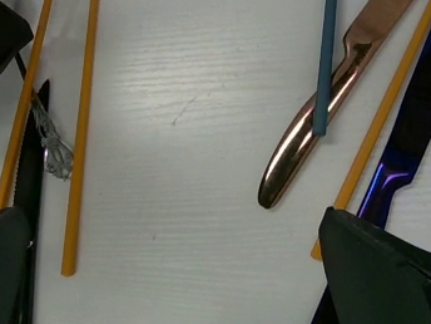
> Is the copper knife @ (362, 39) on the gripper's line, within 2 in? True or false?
False.
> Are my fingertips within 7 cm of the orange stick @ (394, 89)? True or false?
False.
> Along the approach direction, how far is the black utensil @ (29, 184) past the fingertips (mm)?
The black utensil @ (29, 184): 109 mm.
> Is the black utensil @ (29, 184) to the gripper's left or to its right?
Left!
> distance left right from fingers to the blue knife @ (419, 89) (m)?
About 0.129 m to the right, I think.
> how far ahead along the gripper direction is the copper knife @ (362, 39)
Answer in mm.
138 mm along the approach axis.
